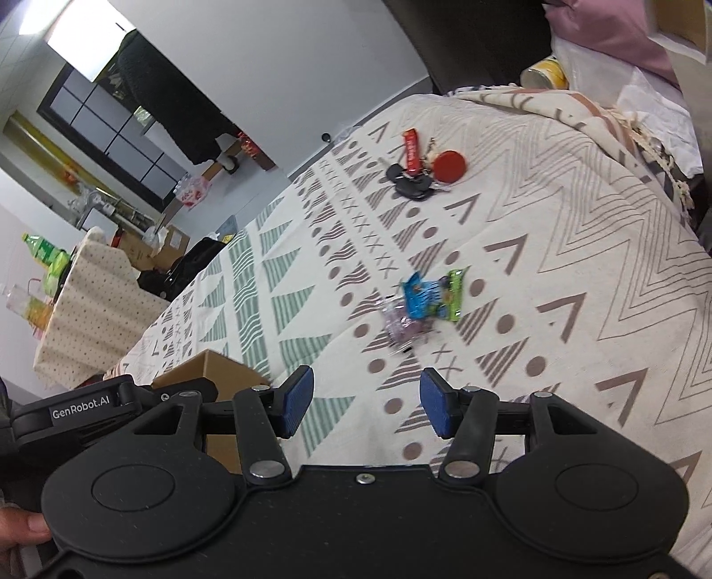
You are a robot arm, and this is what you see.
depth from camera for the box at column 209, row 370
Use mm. 314 millimeters
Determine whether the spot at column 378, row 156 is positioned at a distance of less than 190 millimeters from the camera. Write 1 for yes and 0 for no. 0
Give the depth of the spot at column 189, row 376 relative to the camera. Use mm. 359 millimeters
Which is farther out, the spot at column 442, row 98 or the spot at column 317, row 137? the spot at column 317, row 137
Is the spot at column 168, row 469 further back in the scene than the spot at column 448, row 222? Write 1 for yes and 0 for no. 0
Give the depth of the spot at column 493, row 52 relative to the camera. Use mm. 394 millimeters
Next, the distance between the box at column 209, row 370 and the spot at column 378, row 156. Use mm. 383 millimeters
